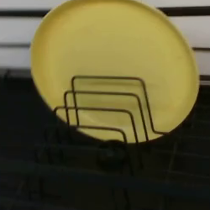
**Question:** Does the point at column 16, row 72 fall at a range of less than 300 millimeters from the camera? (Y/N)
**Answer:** N.

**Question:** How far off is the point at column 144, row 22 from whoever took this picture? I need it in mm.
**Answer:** 534

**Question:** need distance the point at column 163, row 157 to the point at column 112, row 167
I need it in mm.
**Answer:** 56

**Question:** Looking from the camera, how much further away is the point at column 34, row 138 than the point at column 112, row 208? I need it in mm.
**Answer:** 108

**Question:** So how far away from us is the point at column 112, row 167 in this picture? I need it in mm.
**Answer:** 548

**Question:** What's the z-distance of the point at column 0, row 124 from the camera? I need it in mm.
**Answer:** 641

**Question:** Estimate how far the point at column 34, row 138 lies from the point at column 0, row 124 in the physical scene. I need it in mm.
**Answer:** 59

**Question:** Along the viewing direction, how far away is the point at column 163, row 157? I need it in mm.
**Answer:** 551

